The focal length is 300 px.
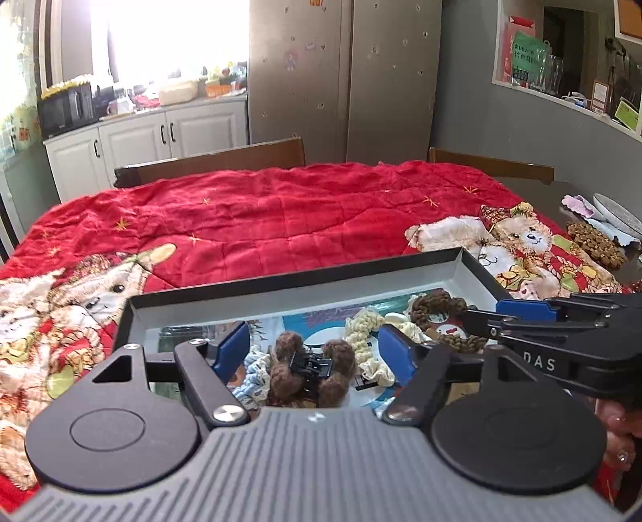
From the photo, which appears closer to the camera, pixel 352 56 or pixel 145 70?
pixel 352 56

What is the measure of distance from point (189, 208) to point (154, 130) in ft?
4.521

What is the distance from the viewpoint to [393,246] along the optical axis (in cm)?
34.8

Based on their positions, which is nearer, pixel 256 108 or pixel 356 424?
pixel 356 424

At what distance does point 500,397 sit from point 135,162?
6.111ft

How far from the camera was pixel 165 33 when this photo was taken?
1.398m

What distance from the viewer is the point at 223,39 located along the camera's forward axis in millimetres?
1518

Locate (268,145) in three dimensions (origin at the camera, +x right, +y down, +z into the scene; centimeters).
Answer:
(-11.4, -25.3, 65.1)

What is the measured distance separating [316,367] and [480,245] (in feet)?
0.953

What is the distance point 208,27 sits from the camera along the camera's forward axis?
1.447 meters

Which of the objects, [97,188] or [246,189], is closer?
[246,189]

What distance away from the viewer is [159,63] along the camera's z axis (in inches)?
59.47

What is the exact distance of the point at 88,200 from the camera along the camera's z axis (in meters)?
0.415

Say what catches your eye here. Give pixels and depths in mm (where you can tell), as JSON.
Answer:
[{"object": "plate", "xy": [618, 211]}, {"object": "light blue scrunchie", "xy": [251, 378], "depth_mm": 177}, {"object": "red teddy-bear quilt", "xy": [281, 209], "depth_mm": 404}, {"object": "shallow black box", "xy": [305, 277], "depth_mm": 248}, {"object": "brown scrunchie", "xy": [422, 310], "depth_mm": 231}, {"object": "cream scrunchie", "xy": [365, 329], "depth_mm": 219}]

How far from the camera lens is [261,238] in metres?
0.351

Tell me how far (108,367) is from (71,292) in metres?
0.285

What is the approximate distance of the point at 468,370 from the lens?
8.3cm

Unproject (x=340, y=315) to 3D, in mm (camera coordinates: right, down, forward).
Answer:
(19, 51, 247)
